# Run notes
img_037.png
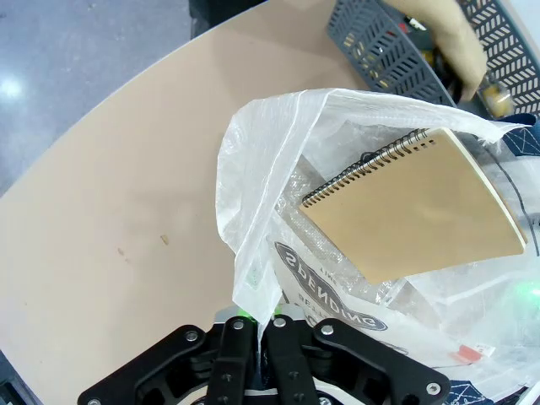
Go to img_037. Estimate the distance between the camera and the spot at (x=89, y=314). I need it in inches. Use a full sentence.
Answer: The distance from the camera to the spot at (x=89, y=314) is 13.3 inches.
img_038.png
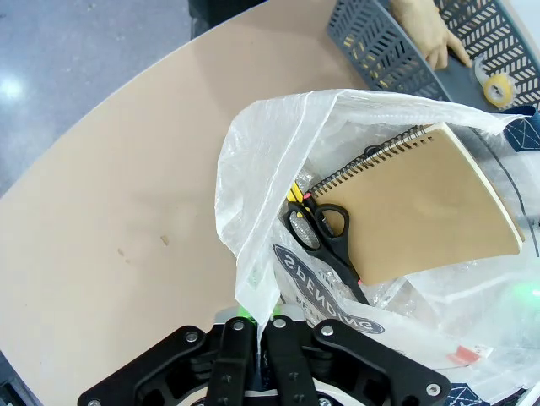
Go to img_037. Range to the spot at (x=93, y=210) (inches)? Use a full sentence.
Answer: The scene depth at the spot at (x=93, y=210) is 13.3 inches.
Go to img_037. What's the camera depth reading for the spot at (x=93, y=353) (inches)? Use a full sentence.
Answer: The depth of the spot at (x=93, y=353) is 13.4 inches.
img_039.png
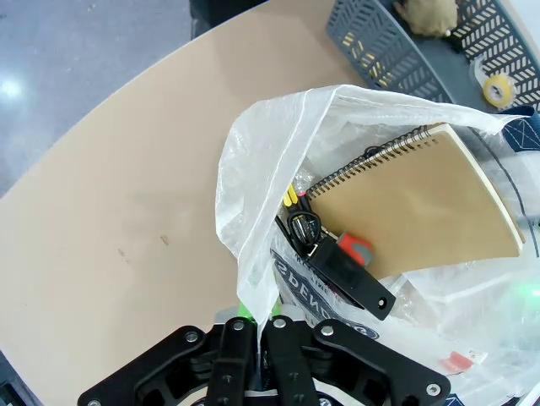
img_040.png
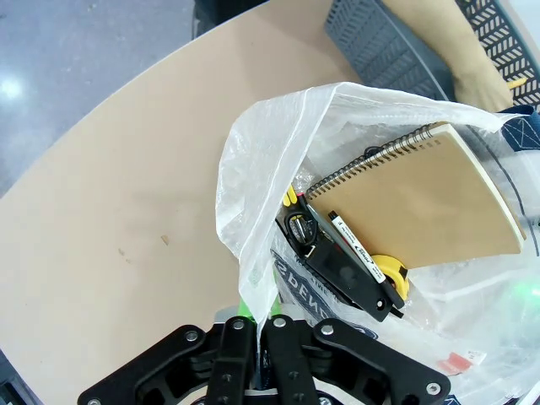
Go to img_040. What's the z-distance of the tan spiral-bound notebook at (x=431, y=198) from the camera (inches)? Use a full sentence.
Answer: The tan spiral-bound notebook at (x=431, y=198) sits 9.0 inches from the camera.
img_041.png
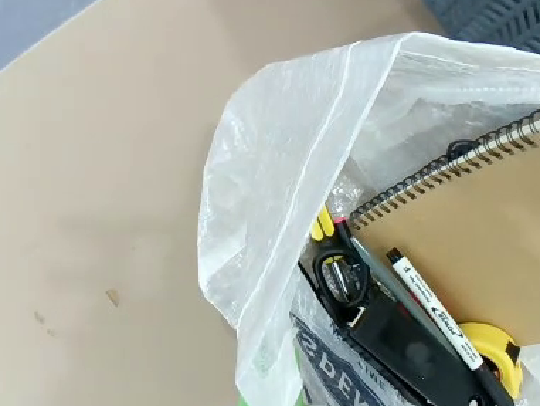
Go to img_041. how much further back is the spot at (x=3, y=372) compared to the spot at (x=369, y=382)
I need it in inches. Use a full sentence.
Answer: The spot at (x=3, y=372) is farther from the camera than the spot at (x=369, y=382) by 1.8 inches.
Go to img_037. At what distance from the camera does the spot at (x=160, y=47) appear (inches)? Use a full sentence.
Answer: The picture puts the spot at (x=160, y=47) at a depth of 47.2 inches.
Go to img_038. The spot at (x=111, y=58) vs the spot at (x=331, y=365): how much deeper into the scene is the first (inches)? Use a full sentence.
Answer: Along the optical axis, the spot at (x=111, y=58) lies beyond the spot at (x=331, y=365) by 42.5 inches.
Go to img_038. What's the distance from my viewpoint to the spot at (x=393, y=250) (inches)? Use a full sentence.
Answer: The scene depth at the spot at (x=393, y=250) is 11.4 inches.
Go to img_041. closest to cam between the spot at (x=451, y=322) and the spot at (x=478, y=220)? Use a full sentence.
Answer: Of the spot at (x=478, y=220) and the spot at (x=451, y=322), the one nearer the lens is the spot at (x=478, y=220).
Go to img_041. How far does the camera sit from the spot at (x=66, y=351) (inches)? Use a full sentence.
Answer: The spot at (x=66, y=351) sits 13.6 inches from the camera.
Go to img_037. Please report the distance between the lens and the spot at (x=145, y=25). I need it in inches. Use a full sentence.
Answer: The spot at (x=145, y=25) is at a depth of 46.7 inches.
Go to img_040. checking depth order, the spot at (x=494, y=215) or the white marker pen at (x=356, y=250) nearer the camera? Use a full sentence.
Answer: Of the two, the spot at (x=494, y=215) and the white marker pen at (x=356, y=250), the one nearest the camera is the spot at (x=494, y=215).
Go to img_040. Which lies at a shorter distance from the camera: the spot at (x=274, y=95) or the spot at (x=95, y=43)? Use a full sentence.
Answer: Comparing the spot at (x=274, y=95) and the spot at (x=95, y=43), the smaller distance from the camera belongs to the spot at (x=274, y=95).
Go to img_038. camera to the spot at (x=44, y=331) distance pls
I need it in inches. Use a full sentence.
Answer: The depth of the spot at (x=44, y=331) is 13.0 inches.
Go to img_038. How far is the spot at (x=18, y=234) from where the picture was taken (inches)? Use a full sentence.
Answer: The depth of the spot at (x=18, y=234) is 12.7 inches.
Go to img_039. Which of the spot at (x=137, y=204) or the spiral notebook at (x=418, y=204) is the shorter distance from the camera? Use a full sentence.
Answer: Looking at the spot at (x=137, y=204) and the spiral notebook at (x=418, y=204), what sits nearer the lens is the spiral notebook at (x=418, y=204).
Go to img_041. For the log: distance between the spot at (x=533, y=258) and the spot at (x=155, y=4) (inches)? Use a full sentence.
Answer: In the real scene, the spot at (x=533, y=258) and the spot at (x=155, y=4) are separated by 12.1 inches, point to point.
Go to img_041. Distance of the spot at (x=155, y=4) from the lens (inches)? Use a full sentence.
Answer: The spot at (x=155, y=4) lies at roughly 14.2 inches from the camera.
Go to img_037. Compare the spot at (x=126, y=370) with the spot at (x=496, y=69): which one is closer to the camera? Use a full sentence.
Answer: Of the two, the spot at (x=126, y=370) and the spot at (x=496, y=69), the one nearest the camera is the spot at (x=126, y=370).
